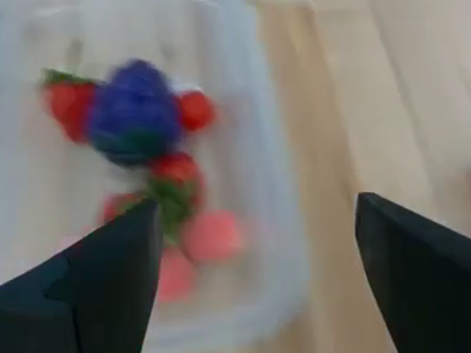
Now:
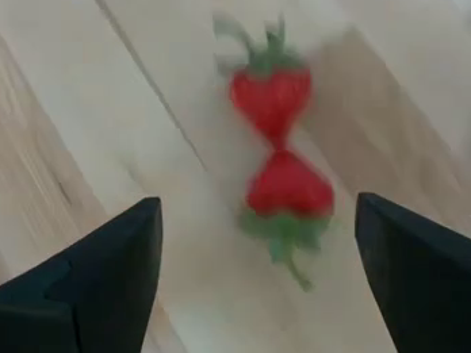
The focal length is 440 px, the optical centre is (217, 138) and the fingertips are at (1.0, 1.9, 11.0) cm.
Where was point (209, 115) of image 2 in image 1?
[457, 189]
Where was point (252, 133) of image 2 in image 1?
out of view
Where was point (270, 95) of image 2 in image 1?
out of view
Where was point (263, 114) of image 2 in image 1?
out of view
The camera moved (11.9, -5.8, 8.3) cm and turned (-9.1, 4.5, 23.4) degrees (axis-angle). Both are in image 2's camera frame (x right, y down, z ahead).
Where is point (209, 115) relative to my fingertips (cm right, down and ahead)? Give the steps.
Match in image 1: (457, 189)
Lens distortion: small
Without the rotation = (457, 189) rotated by (9.1, -4.5, -23.4) degrees = (404, 30)
Disparity in x = 404 - 209 = 195 px
Pixels from centre = 404 - 217 = 187 px
Depth = (focal length · move right - pixels from centre · move ahead) / disparity = (440 · 11.9 - 187 · 8.3) / 195 = (5236 - 1552.1) / 195 = 3683.9 / 195 = 18.9 cm
Right of the camera = (x - centre x) · depth / focal length = (209 - 217) · 18.9 / 440 = -0.3 cm
Down from the camera = (y - centre y) · depth / focal length = (115 - 138) · 18.9 / 440 = -1.0 cm
Offset = (right, down, depth) - fingertips = (-0.3, -1.0, 18.9) - (1.0, 1.9, 11.0) = (-1.3, -2.9, 7.9) cm
Would the fingertips close on that exact spot? no
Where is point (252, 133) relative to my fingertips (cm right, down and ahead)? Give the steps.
Match in image 1: out of view, so can't triangulate
Depth by eye ≈ 18.5 cm
Right of the camera = (x - centre x) · depth / focal length = (252 - 217) · 18.5 / 440 = 1.5 cm
Down from the camera = (y - centre y) · depth / focal length = (133 - 138) · 18.5 / 440 = -0.2 cm
Offset = (right, down, depth) - fingertips = (1.5, -0.2, 18.5) - (1.0, 1.9, 11.0) = (0.5, -2.1, 7.5) cm
Would the fingertips close on that exact spot? no
